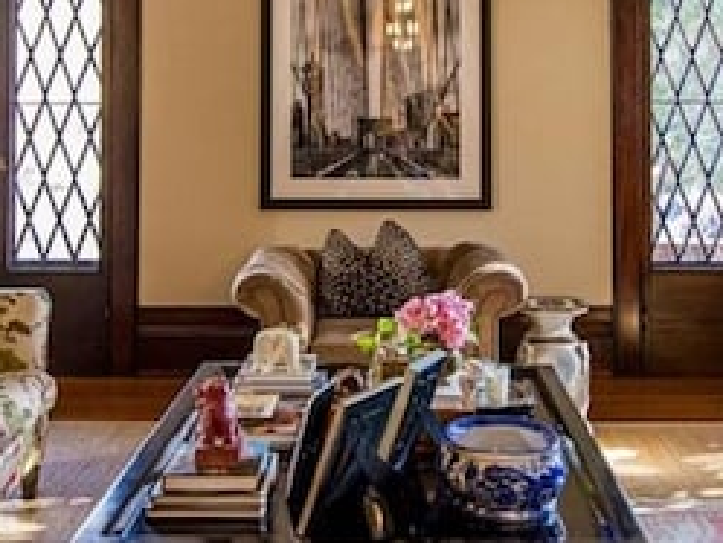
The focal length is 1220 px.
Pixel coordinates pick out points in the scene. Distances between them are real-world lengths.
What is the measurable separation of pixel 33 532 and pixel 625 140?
3503 mm

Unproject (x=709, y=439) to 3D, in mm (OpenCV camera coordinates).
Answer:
(1395, 670, 4954)

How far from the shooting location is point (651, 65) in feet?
19.9

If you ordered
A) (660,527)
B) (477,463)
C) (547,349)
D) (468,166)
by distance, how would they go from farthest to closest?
(468,166), (547,349), (660,527), (477,463)

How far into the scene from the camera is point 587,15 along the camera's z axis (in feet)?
19.6

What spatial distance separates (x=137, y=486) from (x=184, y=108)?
366 cm

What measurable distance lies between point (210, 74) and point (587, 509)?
13.1 ft

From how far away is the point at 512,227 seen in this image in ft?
19.9

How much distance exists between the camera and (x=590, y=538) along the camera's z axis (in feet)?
7.60

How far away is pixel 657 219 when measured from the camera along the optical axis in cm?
613

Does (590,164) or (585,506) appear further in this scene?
(590,164)

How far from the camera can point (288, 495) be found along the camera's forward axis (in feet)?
7.90

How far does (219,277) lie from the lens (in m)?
6.08

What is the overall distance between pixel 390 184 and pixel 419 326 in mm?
2851

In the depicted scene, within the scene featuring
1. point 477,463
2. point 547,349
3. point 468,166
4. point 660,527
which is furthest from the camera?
point 468,166

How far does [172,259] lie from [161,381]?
0.60 meters

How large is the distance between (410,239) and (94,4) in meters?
2.00

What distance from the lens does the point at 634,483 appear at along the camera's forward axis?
14.3 feet

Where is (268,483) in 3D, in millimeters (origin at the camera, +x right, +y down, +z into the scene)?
(-193, 437, 2568)

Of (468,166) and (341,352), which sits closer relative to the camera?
(341,352)

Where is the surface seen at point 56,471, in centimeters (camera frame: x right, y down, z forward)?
(-111, 73, 451)

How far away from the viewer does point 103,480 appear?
4425 mm
